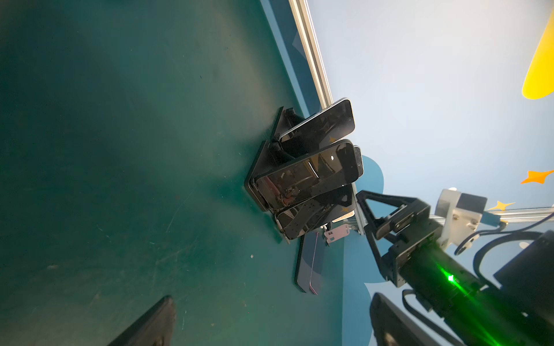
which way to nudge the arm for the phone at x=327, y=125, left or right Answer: right
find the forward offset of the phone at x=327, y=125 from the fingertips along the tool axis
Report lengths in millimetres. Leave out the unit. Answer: 306
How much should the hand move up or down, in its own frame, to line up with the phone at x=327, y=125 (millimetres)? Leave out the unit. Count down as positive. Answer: -24
